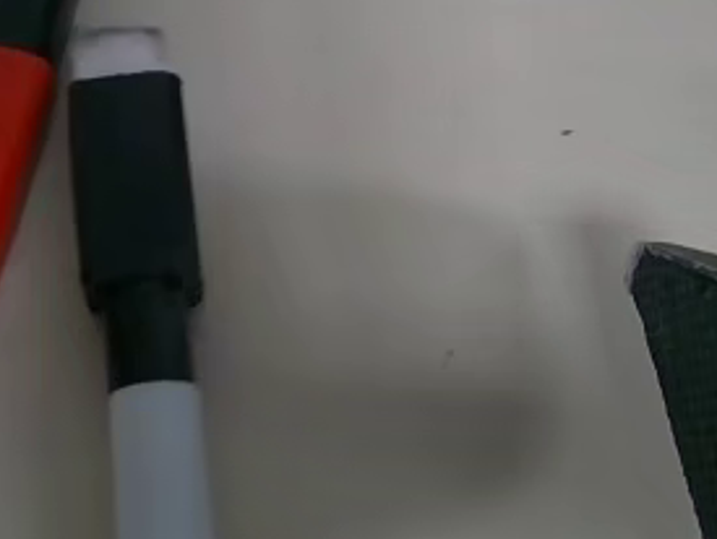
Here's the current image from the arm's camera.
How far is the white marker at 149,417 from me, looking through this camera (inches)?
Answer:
Roughly 3.8in.
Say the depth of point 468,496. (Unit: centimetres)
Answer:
Maybe 10.6cm.
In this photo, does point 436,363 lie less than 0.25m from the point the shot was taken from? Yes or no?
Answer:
yes
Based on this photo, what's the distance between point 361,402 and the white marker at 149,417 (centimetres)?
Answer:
roughly 2.2cm
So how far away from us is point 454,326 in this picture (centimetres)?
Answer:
That's 11.2cm.
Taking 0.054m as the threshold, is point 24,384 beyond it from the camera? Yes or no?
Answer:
yes
